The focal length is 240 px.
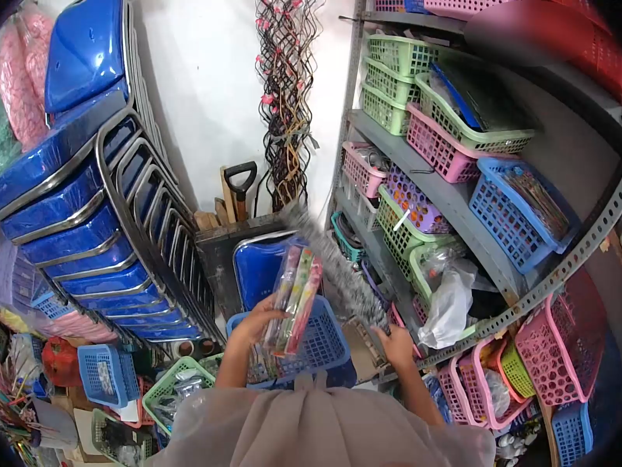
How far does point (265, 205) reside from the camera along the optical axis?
119.3 centimetres

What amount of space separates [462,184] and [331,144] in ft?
2.221

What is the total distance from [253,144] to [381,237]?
2.289 ft

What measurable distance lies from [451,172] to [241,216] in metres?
0.851

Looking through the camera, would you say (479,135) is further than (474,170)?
No

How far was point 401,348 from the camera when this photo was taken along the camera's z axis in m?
0.462

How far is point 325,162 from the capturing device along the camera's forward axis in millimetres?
1202

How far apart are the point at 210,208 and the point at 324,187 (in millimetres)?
639

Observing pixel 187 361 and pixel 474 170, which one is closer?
pixel 474 170

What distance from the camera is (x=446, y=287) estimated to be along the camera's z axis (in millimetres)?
553

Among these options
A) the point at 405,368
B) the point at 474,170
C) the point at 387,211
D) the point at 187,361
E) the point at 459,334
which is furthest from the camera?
the point at 187,361

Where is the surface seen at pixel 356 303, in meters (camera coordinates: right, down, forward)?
(0.097, 0.149, 0.485)

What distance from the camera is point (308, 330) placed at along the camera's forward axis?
97.4 centimetres

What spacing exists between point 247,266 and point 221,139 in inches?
22.02

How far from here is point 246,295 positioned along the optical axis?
902 millimetres

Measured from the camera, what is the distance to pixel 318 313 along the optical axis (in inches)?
40.72

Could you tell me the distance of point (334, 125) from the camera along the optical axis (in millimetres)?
1037

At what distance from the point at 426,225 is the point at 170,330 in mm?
1082

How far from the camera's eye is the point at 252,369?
0.791 m

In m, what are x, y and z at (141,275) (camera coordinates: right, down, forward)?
(-0.430, 0.107, 0.489)

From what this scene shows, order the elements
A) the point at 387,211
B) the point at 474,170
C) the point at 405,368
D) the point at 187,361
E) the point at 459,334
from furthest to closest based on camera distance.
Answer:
the point at 187,361
the point at 387,211
the point at 474,170
the point at 459,334
the point at 405,368

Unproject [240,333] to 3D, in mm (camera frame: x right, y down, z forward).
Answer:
(-137, 195, 421)
